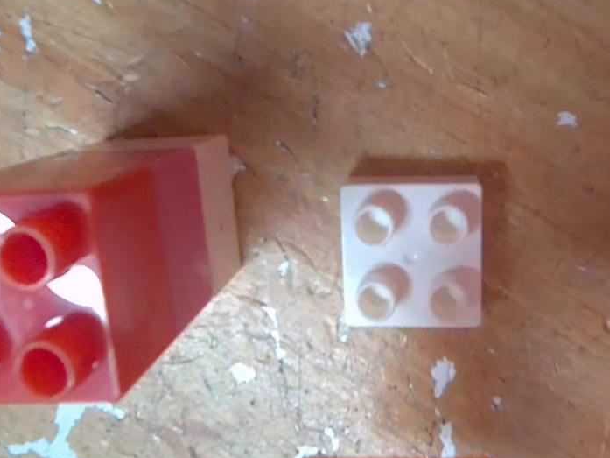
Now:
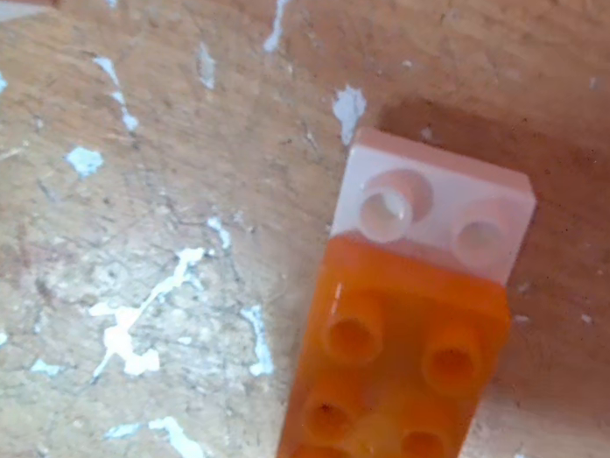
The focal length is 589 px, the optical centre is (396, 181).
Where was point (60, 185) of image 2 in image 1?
[220, 385]
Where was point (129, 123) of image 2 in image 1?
[279, 353]
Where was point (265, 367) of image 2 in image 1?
out of view
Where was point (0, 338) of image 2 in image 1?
out of view
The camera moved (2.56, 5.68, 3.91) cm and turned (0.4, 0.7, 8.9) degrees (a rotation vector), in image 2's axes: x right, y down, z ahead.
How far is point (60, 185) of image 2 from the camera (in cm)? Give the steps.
Match in image 1: (220, 385)
Lens distortion: small, but non-square pixels can throw off triangulation
Estimated depth ≈ 11.4 cm
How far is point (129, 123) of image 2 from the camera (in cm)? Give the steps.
Match in image 1: (279, 353)
Lens distortion: small, but non-square pixels can throw off triangulation
Estimated depth ≈ 11.2 cm
